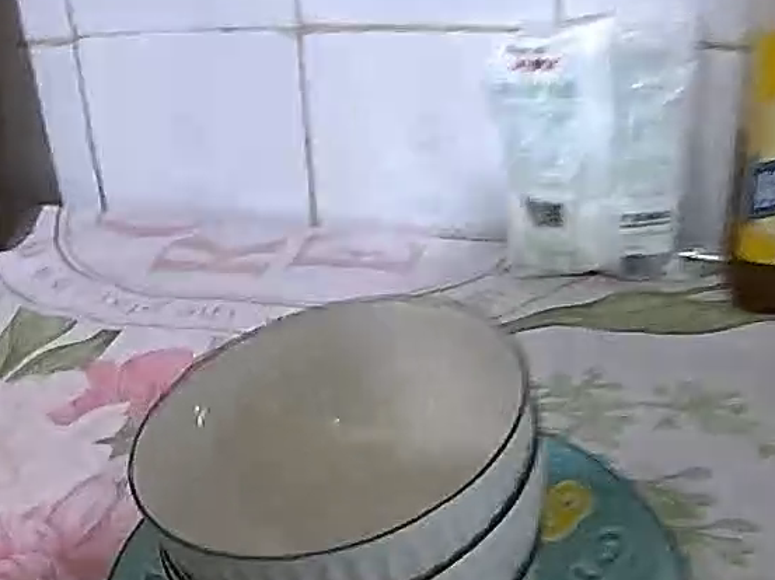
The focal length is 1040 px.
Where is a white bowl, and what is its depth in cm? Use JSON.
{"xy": [342, 447], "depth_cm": 31.2}
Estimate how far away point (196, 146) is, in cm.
64.4
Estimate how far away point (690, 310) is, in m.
0.559
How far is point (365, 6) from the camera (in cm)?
56.7
